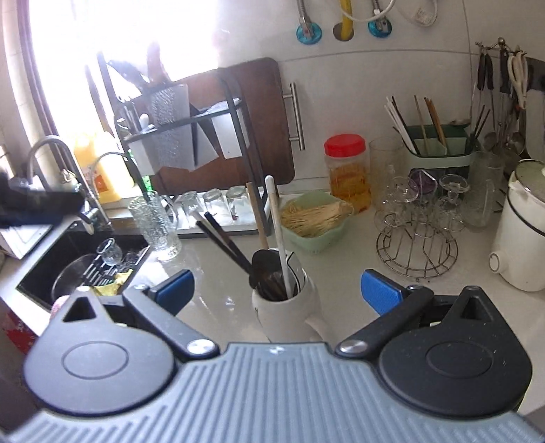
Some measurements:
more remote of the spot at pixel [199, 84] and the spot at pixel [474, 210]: the spot at pixel [199, 84]
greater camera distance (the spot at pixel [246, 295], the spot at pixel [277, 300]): the spot at pixel [246, 295]
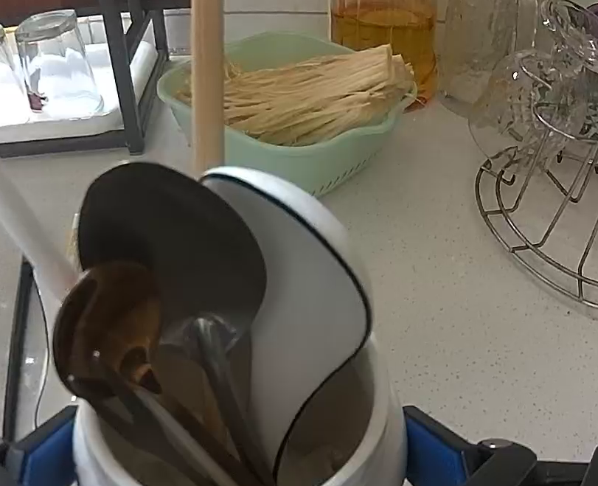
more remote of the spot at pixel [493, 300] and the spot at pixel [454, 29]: the spot at pixel [454, 29]
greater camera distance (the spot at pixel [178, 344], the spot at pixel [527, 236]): the spot at pixel [527, 236]
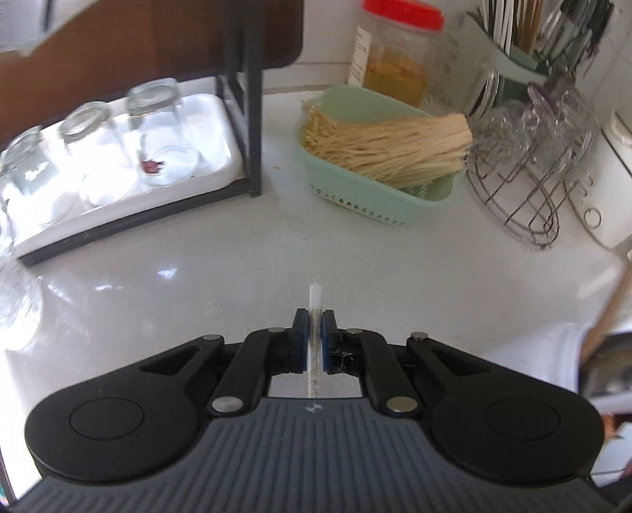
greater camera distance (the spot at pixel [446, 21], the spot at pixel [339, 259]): the spot at pixel [446, 21]
